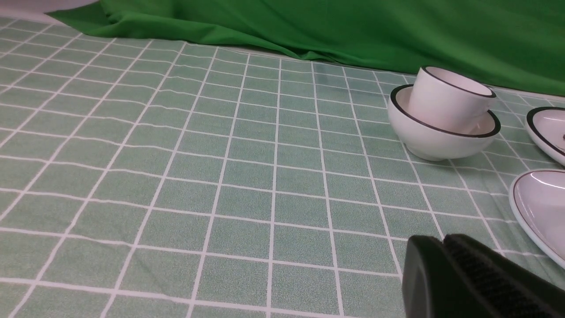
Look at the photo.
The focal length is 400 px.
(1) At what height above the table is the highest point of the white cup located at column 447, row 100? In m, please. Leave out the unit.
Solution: 0.089
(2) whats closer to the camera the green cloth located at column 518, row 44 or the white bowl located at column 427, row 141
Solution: white bowl
